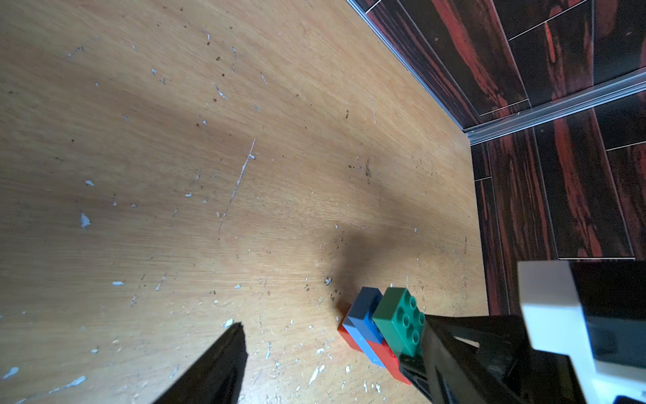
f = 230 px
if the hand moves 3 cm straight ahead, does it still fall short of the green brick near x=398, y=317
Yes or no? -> yes
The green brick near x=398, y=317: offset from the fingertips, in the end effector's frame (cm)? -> right: 5.3; down: 6.5; forward: 5.8
